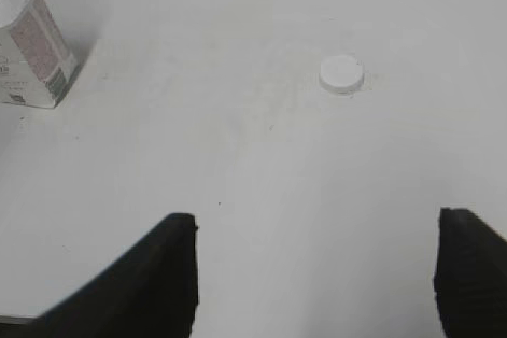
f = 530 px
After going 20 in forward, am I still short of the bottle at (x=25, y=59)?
no
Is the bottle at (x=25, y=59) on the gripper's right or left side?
left
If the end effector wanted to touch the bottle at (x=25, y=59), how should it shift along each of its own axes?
left 8.7 in, down 1.6 in and forward 12.1 in
